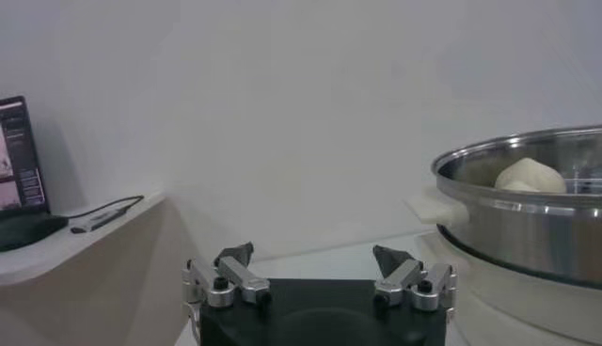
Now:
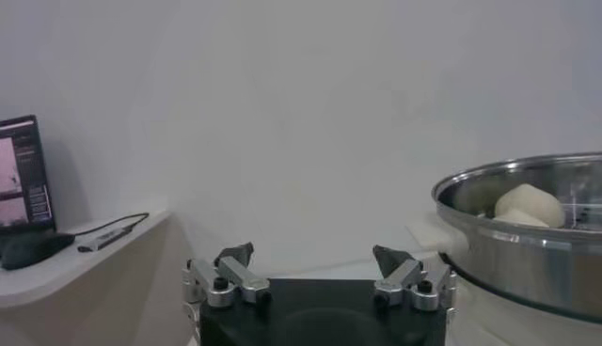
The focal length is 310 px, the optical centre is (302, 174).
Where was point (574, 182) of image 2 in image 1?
[576, 157]
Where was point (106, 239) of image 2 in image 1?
[100, 220]
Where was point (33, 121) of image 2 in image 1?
[22, 102]
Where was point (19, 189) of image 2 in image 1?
[10, 173]
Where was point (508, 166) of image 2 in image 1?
[509, 141]
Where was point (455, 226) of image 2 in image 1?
[455, 197]
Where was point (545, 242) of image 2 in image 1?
[547, 208]
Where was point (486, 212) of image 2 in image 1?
[487, 185]
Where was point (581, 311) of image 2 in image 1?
[584, 278]
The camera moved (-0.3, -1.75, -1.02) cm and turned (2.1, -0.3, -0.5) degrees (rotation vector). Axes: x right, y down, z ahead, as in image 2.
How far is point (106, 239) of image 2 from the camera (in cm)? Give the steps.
In image 1: (100, 220)
Lens distortion: small
With the camera's turn undone = (100, 220) rotated by (-2.1, 0.3, 0.5) degrees = (101, 230)
Shift in y = 230 - 239 = -9 px, too small to triangulate
Depth by eye ≈ 50.7 cm
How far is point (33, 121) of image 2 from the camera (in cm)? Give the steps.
In image 1: (22, 102)
Lens distortion: small
With the camera's turn undone = (22, 102) rotated by (-2.1, 0.3, 0.5) degrees = (28, 112)
Shift in y = 112 - 121 = -9 px, too small to triangulate
Depth by eye ≈ 66.2 cm
